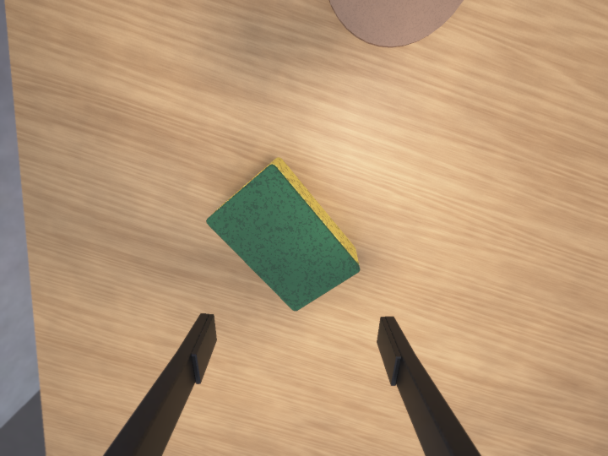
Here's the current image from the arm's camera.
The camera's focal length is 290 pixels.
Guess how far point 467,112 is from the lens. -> 20 centimetres
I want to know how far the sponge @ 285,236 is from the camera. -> 21 centimetres
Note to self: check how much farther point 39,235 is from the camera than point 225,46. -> 7 centimetres
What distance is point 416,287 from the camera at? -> 26 centimetres
